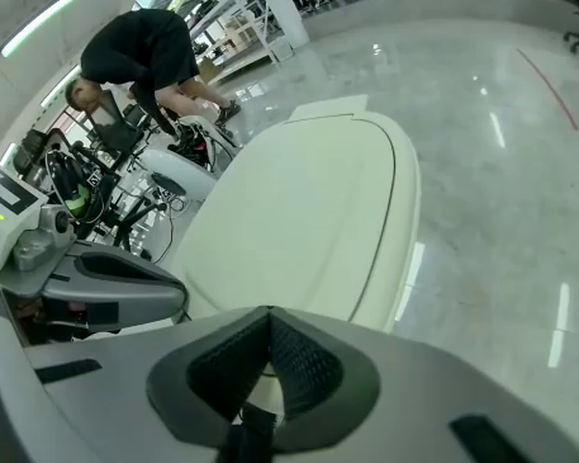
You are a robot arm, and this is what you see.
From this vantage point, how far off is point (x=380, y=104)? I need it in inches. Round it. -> 29 in
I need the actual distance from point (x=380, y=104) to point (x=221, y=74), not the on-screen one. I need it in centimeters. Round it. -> 298 cm
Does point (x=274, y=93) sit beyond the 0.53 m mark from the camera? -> yes
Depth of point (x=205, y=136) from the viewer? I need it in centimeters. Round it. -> 70 cm
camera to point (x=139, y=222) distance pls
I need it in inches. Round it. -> 49 in
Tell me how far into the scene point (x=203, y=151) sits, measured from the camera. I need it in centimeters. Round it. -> 77 cm
